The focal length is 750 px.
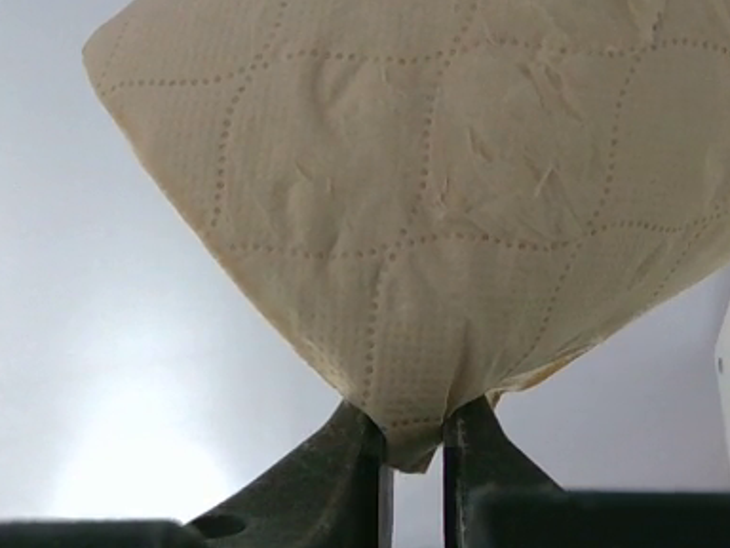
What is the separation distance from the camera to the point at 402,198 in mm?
105

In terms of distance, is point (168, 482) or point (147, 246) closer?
point (147, 246)

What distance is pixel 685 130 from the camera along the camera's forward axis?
0.340 feet

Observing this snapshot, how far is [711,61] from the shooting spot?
10.3 centimetres

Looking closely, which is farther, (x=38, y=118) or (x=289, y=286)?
(x=38, y=118)

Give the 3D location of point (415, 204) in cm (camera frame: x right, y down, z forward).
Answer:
(0.7, -1.0, 10.5)

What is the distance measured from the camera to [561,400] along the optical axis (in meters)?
0.660

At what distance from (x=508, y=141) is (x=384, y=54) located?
21mm

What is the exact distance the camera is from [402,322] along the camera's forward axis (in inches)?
4.21

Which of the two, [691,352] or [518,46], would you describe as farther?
[691,352]

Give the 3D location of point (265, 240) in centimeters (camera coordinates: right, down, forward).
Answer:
(-1.4, -0.5, 10.8)

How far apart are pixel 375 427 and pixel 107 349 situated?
0.555 m

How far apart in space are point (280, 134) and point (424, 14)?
0.026 meters

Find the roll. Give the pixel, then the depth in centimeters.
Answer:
(485, 107), 10.3 centimeters

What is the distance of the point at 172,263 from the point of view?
1.723 feet

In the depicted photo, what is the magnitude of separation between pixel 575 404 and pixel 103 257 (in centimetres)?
41.2

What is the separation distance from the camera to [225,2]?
111mm

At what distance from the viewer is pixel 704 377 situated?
0.599 meters
